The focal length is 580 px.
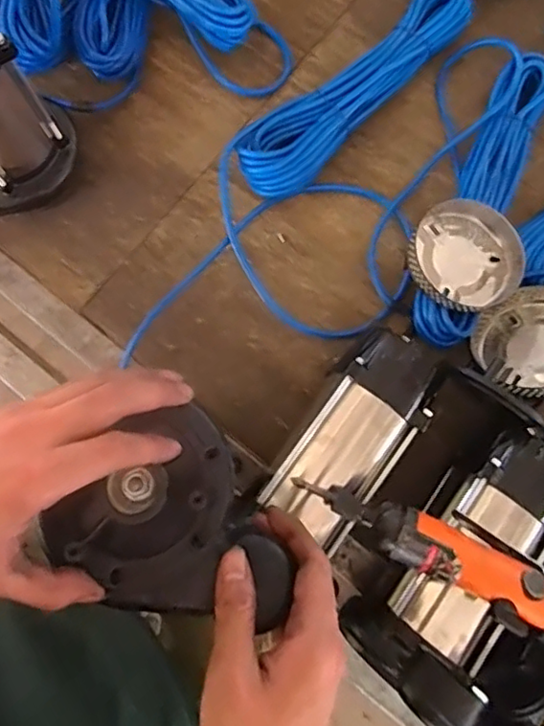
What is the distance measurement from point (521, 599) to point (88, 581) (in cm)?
31.8

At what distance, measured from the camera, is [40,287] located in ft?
2.02

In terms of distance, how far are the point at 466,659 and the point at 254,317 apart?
1.141ft

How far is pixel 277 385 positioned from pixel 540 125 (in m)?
0.43

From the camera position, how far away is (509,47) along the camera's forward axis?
24.55 inches

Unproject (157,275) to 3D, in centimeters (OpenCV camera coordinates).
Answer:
(-12.5, -9.7, 62.8)

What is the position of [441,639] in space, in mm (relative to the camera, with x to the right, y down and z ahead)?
(137, 220, 520)

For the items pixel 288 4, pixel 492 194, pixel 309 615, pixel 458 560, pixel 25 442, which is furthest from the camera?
pixel 288 4

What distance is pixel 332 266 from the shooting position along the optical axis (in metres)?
0.63

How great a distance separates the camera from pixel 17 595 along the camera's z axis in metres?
0.32

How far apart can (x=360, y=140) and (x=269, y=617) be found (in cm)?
50.3

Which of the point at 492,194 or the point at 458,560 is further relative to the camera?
the point at 492,194

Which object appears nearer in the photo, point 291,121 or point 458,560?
point 458,560

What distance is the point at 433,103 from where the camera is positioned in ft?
2.17

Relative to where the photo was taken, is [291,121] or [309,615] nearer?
[309,615]

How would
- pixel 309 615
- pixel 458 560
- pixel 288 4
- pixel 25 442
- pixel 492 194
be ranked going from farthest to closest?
pixel 288 4
pixel 492 194
pixel 458 560
pixel 309 615
pixel 25 442

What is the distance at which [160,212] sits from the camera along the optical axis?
0.63 m

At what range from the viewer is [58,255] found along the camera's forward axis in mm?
617

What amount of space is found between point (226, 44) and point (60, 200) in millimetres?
261

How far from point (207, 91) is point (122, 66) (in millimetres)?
102

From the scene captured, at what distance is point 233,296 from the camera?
620 mm

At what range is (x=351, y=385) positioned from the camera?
1.754 feet

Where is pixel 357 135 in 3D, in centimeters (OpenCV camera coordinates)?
(9.9, -26.4, 64.7)
